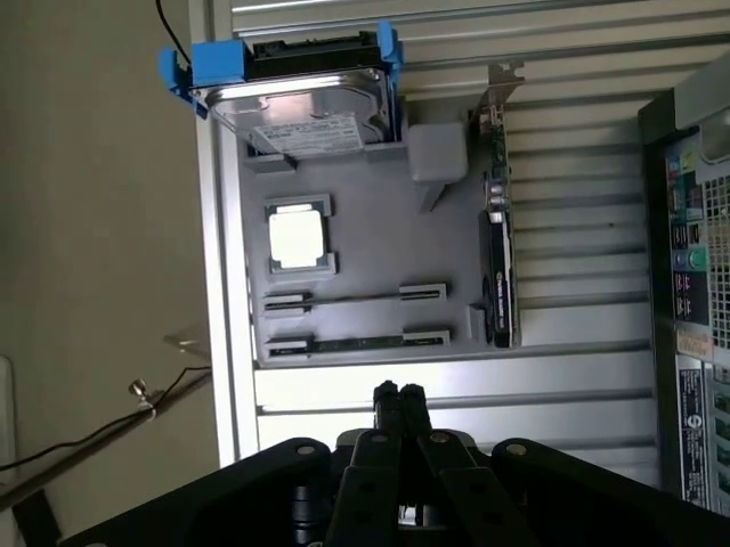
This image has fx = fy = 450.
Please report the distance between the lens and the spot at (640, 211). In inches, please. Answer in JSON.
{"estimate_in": 13.8}
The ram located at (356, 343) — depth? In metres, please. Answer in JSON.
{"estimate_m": 0.359}
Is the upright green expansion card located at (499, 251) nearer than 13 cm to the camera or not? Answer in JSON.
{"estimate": false}
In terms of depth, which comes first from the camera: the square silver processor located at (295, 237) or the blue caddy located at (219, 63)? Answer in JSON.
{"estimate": "blue caddy"}
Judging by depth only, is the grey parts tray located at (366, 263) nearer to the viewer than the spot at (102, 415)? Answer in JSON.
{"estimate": true}
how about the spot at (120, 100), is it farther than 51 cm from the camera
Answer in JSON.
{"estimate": true}
